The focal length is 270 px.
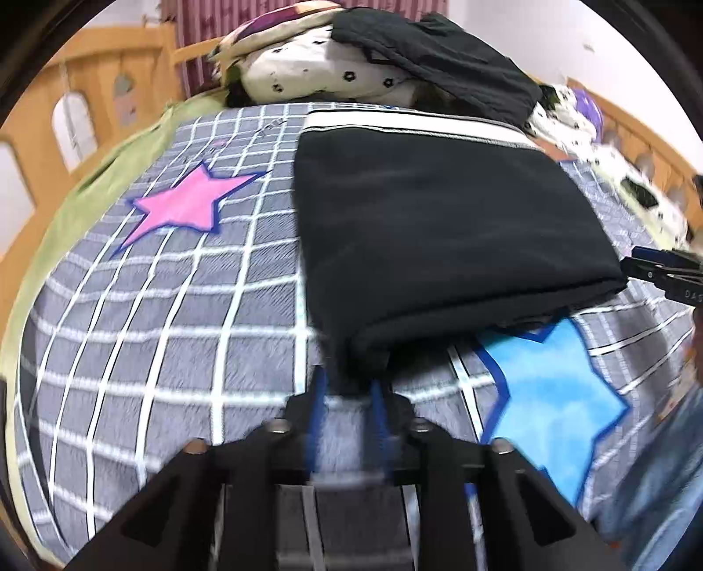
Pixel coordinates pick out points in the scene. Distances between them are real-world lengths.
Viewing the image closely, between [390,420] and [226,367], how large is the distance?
0.087 meters

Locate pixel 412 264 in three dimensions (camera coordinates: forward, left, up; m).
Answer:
(0.122, -0.030, 0.019)

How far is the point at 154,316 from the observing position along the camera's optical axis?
14.5cm

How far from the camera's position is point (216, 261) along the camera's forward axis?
0.177 metres

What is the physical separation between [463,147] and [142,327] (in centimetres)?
32.1

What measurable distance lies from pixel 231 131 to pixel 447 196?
390 mm

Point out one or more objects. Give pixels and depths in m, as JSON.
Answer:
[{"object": "black pants", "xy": [440, 229], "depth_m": 0.144}, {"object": "blue star", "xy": [554, 404], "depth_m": 0.116}, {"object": "white waistband", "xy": [413, 125], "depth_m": 0.239}]

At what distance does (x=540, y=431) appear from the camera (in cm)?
10.8

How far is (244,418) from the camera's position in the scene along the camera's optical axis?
0.361ft

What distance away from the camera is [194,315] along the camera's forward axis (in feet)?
0.482

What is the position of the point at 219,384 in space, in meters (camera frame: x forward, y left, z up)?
(0.120, 0.063, -0.039)

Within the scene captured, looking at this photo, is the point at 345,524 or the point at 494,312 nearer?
the point at 345,524

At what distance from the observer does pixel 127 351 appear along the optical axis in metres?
0.126

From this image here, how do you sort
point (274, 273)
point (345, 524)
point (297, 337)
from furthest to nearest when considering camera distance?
point (274, 273) → point (297, 337) → point (345, 524)

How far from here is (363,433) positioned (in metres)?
0.110

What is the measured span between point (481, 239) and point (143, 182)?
398 millimetres

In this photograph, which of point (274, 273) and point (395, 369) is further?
point (274, 273)

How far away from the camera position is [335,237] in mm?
142
